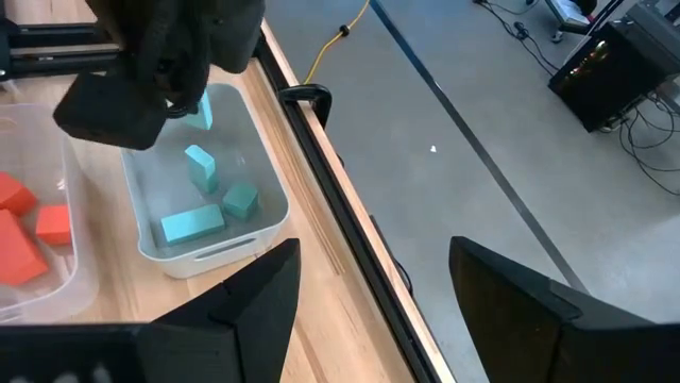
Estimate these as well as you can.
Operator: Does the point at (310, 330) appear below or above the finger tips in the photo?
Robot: Below
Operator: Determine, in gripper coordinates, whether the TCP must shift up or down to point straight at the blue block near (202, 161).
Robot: Down
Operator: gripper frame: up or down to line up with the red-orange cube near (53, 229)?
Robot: Down
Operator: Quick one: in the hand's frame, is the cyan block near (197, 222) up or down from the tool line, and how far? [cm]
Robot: Down by 10.8 cm
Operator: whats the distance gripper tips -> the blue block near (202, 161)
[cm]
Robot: 31.0 cm
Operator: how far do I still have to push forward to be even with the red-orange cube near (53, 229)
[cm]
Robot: 19.2 cm
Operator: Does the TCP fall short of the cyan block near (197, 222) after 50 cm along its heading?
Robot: No
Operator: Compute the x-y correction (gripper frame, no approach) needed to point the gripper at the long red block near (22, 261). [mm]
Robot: Left by 299 mm, down by 108 mm
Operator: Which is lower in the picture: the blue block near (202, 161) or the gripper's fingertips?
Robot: The gripper's fingertips
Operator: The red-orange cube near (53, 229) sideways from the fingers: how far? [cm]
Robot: Left by 28.8 cm
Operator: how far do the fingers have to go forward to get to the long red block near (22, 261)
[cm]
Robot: 16.5 cm
